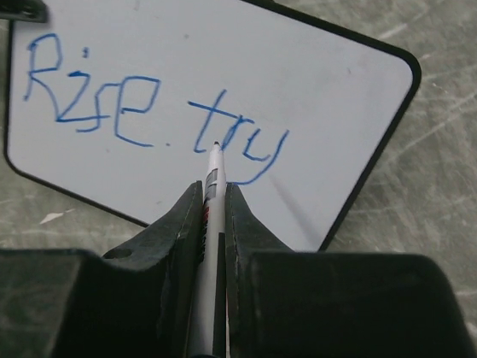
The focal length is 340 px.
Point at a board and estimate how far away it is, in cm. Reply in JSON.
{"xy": [154, 62], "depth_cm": 24.3}
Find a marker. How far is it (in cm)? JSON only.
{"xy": [207, 315], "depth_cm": 8.7}
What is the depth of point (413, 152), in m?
0.32
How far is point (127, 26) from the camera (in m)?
0.24
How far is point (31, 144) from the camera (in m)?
0.28
